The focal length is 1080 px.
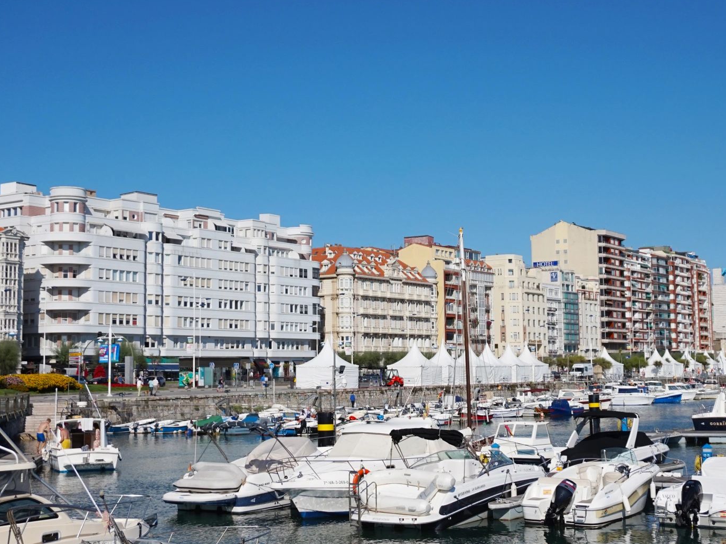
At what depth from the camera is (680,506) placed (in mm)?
30510

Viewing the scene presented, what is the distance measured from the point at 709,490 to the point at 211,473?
620 inches

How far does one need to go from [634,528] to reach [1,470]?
19.0 meters

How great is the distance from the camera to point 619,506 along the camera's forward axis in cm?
3196

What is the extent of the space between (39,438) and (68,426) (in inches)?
171

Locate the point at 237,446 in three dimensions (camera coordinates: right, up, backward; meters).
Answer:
(-7.67, -10.63, -65.58)

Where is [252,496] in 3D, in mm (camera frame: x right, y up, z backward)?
(-3606, -7297, -34925)

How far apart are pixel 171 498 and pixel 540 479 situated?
1217cm

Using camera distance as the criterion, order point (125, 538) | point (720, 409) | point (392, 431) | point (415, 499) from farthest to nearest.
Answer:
point (720, 409), point (392, 431), point (415, 499), point (125, 538)

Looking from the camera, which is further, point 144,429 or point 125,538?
point 144,429

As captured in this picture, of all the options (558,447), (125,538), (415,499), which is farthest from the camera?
(558,447)

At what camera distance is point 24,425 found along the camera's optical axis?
65248mm

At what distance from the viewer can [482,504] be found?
1276 inches

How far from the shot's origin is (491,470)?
3459 centimetres

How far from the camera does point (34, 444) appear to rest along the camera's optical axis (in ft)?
203

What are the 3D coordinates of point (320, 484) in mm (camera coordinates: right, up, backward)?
(-1332, -6607, -33450)

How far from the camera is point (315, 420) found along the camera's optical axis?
76.1 meters

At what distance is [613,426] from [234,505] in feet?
135

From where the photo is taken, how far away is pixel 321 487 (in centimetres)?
3329

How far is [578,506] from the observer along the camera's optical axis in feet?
102

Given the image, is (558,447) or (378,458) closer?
(378,458)

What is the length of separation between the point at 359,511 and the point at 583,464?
25.8 feet

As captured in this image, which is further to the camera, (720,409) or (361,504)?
(720,409)
